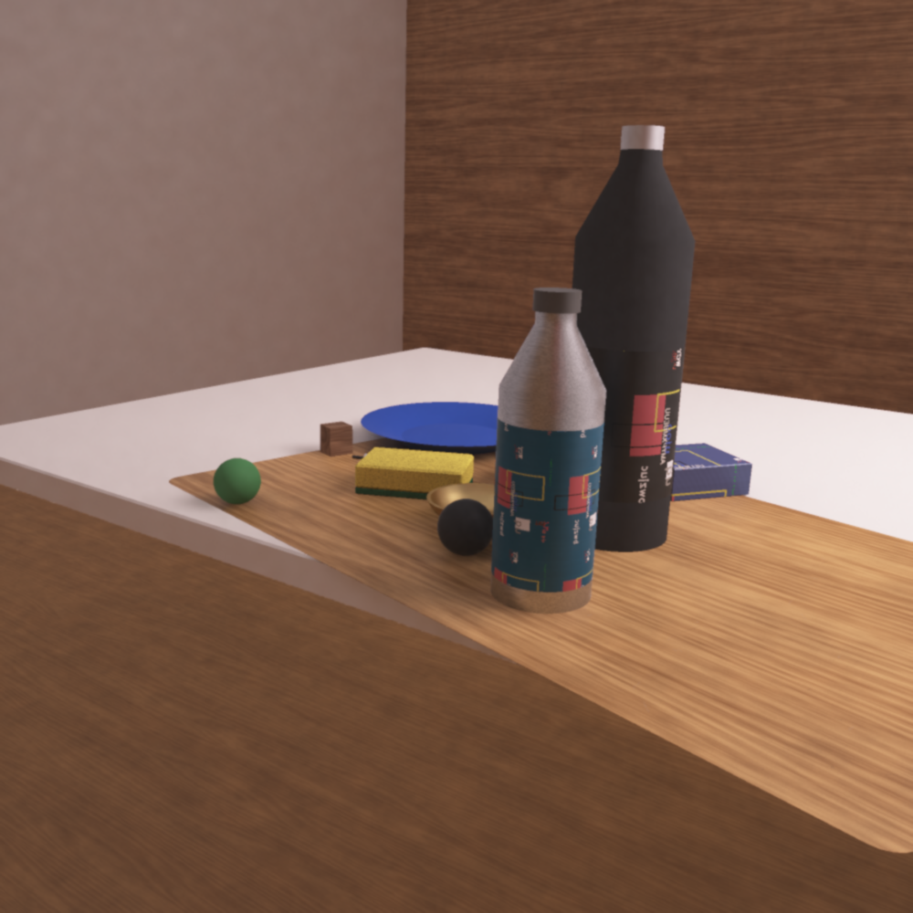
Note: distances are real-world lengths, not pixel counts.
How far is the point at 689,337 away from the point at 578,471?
3.503m

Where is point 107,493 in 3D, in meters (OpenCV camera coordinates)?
(-0.309, 0.033, 0.808)

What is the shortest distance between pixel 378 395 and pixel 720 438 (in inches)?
17.86

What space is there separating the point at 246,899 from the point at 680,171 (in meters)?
3.349

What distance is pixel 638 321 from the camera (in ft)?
2.140

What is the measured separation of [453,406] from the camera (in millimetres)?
1103

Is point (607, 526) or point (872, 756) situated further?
point (607, 526)

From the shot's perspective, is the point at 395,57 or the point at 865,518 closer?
the point at 865,518

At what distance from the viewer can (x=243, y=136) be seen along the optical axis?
12.092 ft

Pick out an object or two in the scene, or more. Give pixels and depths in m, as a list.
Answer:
- bottle [635,336]: 0.655 m
- ball [236,481]: 0.761 m

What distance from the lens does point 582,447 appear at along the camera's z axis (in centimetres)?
56.6

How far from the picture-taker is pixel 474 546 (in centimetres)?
66.5

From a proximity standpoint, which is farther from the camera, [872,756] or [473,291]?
[473,291]

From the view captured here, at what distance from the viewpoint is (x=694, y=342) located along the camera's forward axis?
390.1cm

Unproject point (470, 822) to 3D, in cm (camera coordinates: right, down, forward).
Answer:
(2.1, 55.2, 137.7)

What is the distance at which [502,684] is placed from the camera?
1775 mm

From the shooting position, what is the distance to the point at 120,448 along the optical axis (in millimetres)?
945

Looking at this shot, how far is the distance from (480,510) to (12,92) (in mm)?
2900
